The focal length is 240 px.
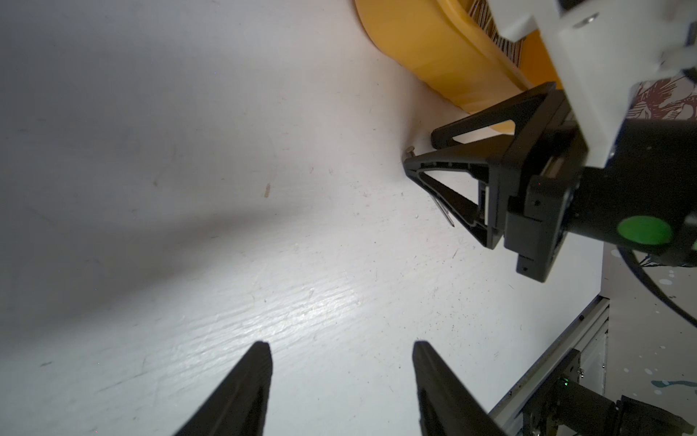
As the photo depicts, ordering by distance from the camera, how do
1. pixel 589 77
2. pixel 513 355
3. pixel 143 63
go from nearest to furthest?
pixel 589 77 → pixel 143 63 → pixel 513 355

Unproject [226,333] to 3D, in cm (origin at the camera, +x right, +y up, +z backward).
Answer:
(-6.5, -6.2, -13.4)

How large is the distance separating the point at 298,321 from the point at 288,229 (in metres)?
0.057

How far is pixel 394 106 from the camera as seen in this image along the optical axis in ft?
0.599

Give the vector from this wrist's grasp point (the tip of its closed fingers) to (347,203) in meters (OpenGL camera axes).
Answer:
(0.002, 0.057, -0.073)

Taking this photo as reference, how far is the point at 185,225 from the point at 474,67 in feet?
0.620

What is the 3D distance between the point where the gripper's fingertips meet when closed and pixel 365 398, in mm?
130

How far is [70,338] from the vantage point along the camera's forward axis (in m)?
0.102

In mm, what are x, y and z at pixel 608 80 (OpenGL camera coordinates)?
(94, 44, -87)

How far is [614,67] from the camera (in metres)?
0.085

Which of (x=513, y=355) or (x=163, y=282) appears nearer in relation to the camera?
(x=163, y=282)

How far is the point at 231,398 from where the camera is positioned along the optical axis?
2.63 inches

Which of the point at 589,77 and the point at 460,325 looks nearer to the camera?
the point at 589,77

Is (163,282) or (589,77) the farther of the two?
(163,282)

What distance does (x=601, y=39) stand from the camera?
8.1cm

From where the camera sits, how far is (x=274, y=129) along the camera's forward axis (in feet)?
0.454

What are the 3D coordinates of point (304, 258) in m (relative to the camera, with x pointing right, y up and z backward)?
(-0.025, -0.027, -0.155)

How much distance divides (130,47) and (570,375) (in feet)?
2.183

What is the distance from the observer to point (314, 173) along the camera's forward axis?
15.3cm

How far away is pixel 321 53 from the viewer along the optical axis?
0.488 feet

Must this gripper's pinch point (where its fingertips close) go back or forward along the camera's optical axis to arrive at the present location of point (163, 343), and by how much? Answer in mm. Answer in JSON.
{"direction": "forward", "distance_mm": 24}

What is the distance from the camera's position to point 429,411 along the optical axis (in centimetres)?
8.1

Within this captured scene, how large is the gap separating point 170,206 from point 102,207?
0.024 m

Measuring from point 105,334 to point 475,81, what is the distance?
0.812 feet

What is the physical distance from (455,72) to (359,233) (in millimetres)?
121

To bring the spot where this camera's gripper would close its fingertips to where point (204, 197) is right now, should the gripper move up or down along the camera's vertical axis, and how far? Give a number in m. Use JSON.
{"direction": "up", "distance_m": 0.058}

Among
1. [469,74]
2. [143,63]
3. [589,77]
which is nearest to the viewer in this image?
[589,77]
